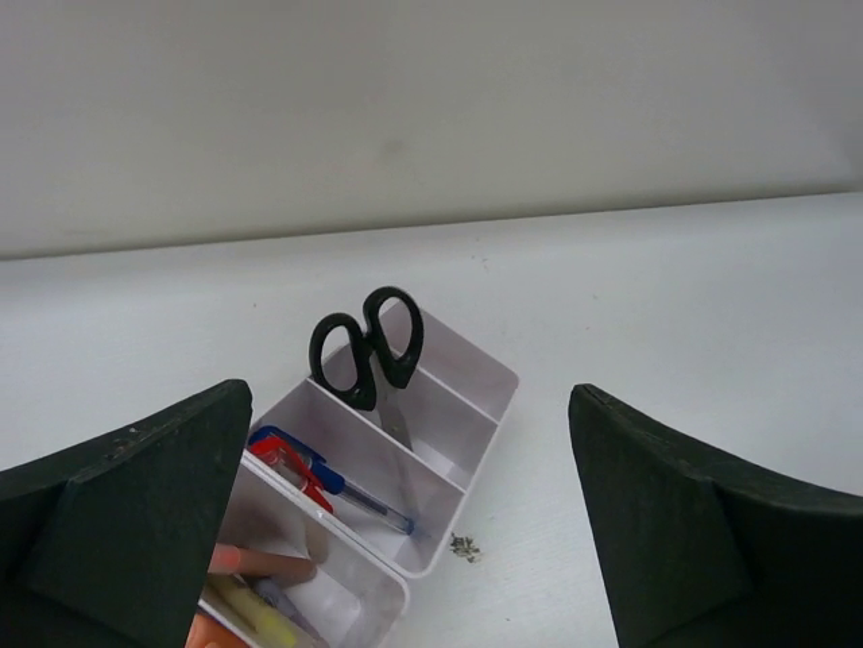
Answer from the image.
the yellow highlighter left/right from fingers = left 6 centimetres
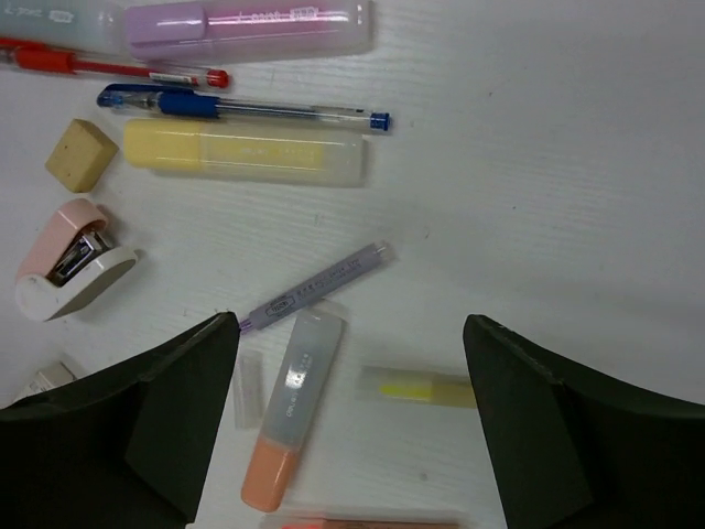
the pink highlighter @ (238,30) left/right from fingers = left 5 centimetres
